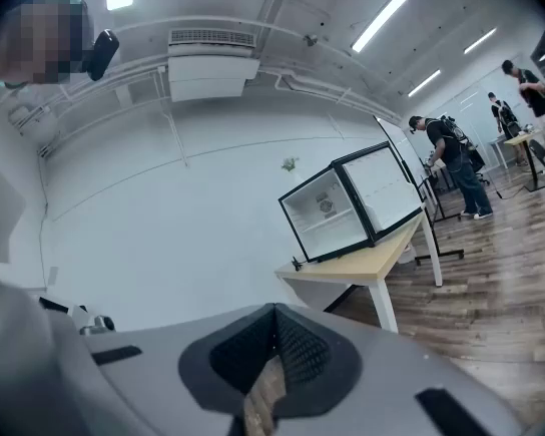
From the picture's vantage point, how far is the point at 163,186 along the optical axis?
1.318 meters

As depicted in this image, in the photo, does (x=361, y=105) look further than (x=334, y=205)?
Yes

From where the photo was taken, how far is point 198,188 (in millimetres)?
1442

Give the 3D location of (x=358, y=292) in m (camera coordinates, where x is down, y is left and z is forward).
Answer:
(0.895, -1.054, 1.575)

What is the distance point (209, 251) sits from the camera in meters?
1.294

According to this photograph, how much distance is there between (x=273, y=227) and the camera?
1.586 metres

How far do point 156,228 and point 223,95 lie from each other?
6.169ft

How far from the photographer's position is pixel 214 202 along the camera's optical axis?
4.770ft

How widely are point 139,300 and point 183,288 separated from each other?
1.394 ft

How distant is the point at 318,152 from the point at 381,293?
2276mm

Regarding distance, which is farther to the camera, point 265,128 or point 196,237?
point 265,128

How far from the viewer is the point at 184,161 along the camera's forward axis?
147.2 cm

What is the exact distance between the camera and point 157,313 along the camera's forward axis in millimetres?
962

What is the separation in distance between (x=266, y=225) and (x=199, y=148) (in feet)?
3.832

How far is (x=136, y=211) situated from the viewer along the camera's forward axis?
3.782 feet

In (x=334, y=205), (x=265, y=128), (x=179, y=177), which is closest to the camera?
(x=334, y=205)

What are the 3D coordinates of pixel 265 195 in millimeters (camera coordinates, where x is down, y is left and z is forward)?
(-246, 72, 1683)

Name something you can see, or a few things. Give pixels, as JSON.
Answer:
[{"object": "fridge", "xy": [344, 211]}]
